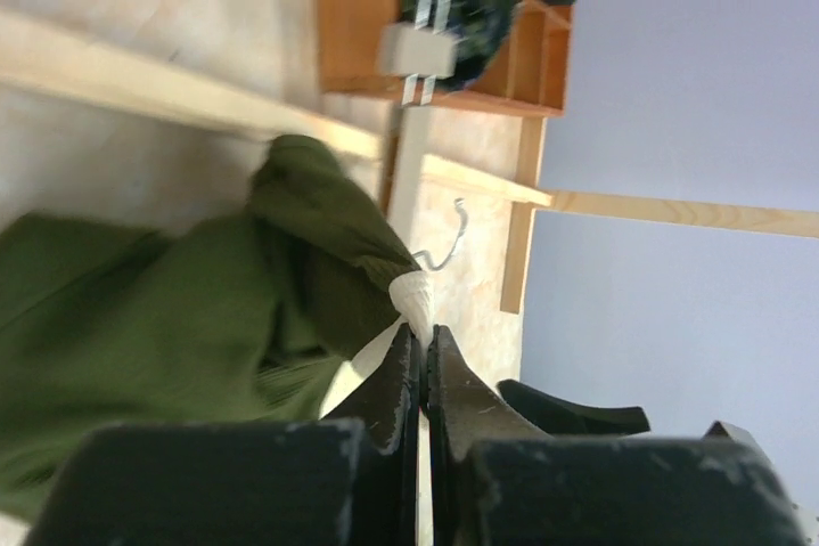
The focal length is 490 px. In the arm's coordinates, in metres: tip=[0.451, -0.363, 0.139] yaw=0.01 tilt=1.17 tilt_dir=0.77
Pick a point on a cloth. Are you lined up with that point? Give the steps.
Cloth: pixel (111, 325)
Where the gripper would land if lowered vertically: (226, 300)
Error right in the image ≈ -0.037 m
Error up in the image ≈ -0.004 m
Image right, in the arm's axes = (cos(yaw), sin(yaw)) = (cos(0.01), sin(0.01)) = (1.000, 0.010)
Image up, in the arm's axes = (-sin(yaw), cos(yaw)) = (-0.010, 1.000)
Move = error right * image right + error up * image up = -0.037 * (1.000, 0.010) + (-0.004) * (-0.010, 1.000) = (-0.037, -0.004) m
Target = tip + move = (0.451, -0.363) + (-0.037, -0.004) = (0.414, -0.367) m
Distance to move = sqrt((-0.037)^2 + (-0.004)^2) = 0.037 m
Lined up (within 0.02 m)? 0.037 >= 0.02, so no
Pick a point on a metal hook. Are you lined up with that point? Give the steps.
Metal hook: pixel (463, 216)
Where the gripper would land if lowered vertically: (226, 300)
Error right in the image ≈ 0.294 m
Error up in the image ≈ 0.016 m
Image right, in the arm's axes = (cos(yaw), sin(yaw)) = (cos(0.01), sin(0.01)) = (1.000, 0.010)
Image up, in the arm's axes = (-sin(yaw), cos(yaw)) = (-0.010, 1.000)
Move = error right * image right + error up * image up = 0.294 * (1.000, 0.010) + 0.016 * (-0.010, 1.000) = (0.294, 0.019) m
Target = tip + move = (0.451, -0.363) + (0.294, 0.019) = (0.745, -0.344) m
Distance to move = sqrt(0.294^2 + 0.019^2) = 0.295 m
Lined up (within 0.02 m)? 0.295 >= 0.02, so no
